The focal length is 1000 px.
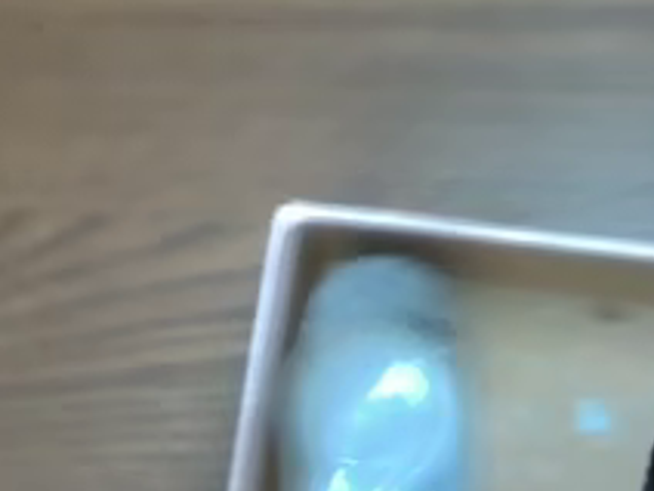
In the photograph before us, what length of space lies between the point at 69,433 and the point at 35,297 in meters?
0.056

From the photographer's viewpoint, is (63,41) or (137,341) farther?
(63,41)

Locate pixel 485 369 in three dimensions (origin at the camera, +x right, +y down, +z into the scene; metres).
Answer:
(0.057, 0.044, 0.381)

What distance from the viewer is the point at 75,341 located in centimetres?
40.2

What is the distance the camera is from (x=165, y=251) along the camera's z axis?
40.4 centimetres

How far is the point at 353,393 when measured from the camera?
258mm

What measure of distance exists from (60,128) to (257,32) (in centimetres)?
9.4

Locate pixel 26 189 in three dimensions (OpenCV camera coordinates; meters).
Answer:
(-0.128, -0.023, 0.416)

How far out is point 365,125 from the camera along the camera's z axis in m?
0.404

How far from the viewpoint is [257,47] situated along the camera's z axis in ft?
1.361

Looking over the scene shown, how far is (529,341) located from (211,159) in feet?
0.468

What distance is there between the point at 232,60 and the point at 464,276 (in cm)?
13.3

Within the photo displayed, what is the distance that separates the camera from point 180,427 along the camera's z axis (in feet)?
1.286

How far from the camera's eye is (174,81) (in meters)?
0.417

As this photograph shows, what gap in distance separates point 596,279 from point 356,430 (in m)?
0.144

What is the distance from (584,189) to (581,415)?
0.272 ft

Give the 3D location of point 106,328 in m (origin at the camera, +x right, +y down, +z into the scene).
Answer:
(-0.089, 0.033, 0.402)

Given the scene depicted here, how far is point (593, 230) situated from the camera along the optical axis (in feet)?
1.268

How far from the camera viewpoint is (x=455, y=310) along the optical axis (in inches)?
15.18
